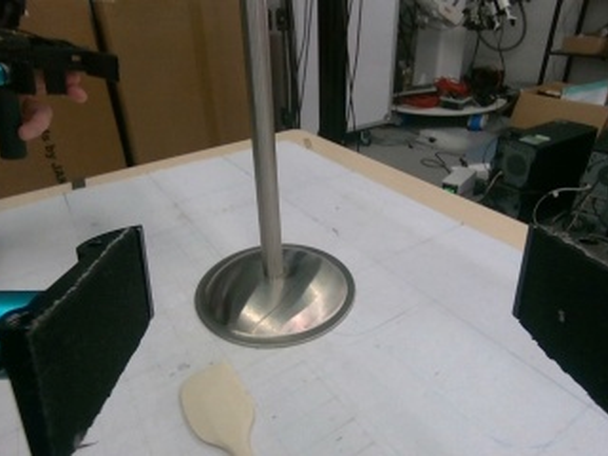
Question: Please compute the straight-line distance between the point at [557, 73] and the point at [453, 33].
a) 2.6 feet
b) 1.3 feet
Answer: a

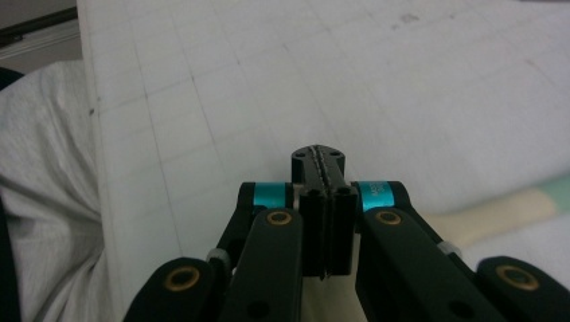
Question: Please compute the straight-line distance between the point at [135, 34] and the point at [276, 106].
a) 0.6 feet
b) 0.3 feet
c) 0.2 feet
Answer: b

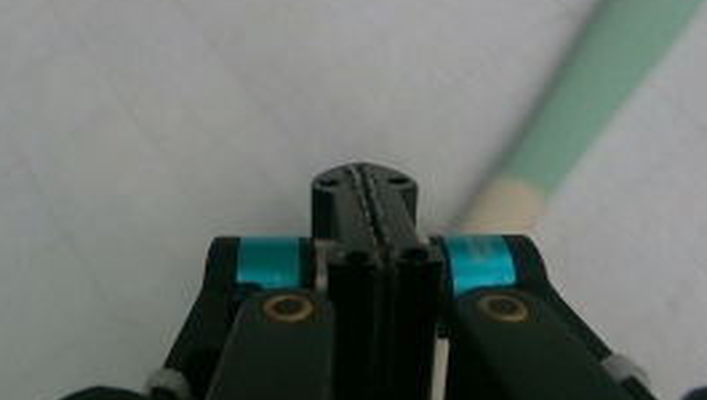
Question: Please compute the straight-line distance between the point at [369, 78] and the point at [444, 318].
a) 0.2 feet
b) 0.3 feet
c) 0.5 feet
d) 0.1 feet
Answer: a

